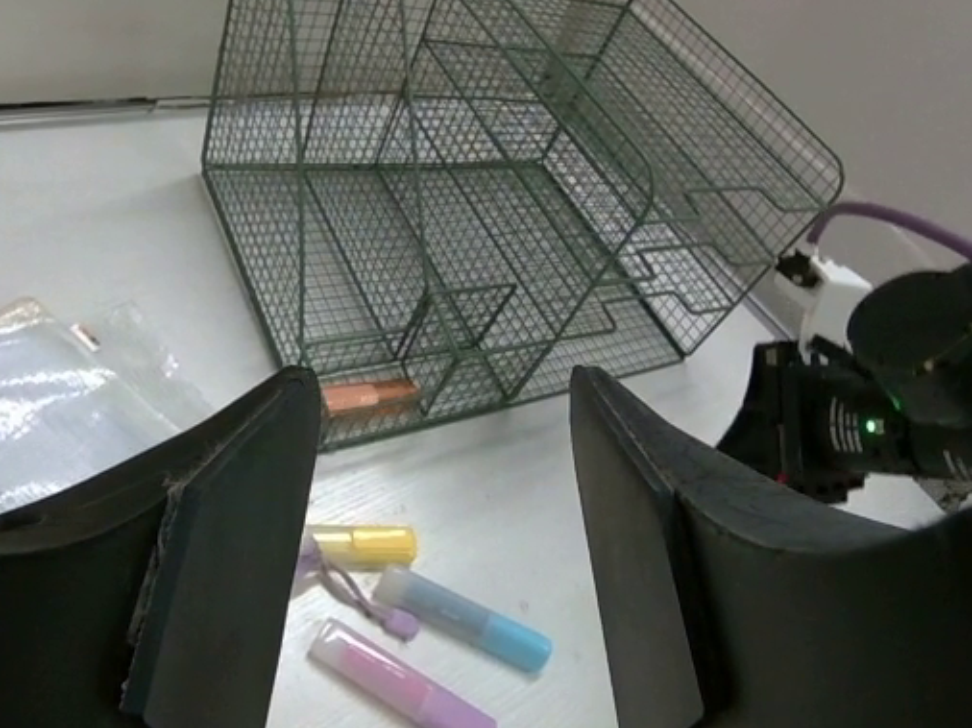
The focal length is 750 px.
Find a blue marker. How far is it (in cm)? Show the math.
Pixel: (494, 632)
Opposite edges: (381, 580), (546, 658)
Apparent size = sqrt((546 - 381)^2 + (658 - 580)^2) = 183 px
Real size: about 11.5 cm
Distance = focal length * real size / apparent size = 750 * 11.5 / 183 = 47.1 cm
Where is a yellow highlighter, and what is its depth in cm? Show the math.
Pixel: (354, 546)
Opposite edges: (321, 547), (415, 547)
Apparent size = 415 - 321 = 94 px
Real size: about 6.1 cm
Distance = focal length * real size / apparent size = 750 * 6.1 / 94 = 48.7 cm
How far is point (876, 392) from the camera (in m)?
0.406
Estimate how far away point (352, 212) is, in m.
0.707
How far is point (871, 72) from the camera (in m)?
0.770
